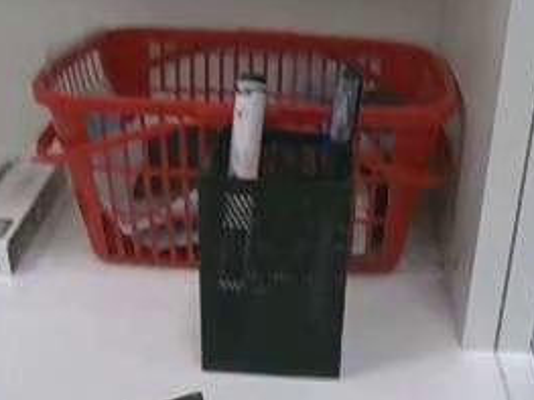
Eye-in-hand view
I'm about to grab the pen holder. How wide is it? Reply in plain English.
About 0.070 metres, judging by the image.

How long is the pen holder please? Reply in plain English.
Roughly 0.127 metres at its longest.

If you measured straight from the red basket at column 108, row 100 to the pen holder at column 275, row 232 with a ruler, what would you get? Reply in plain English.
Roughly 0.132 metres.

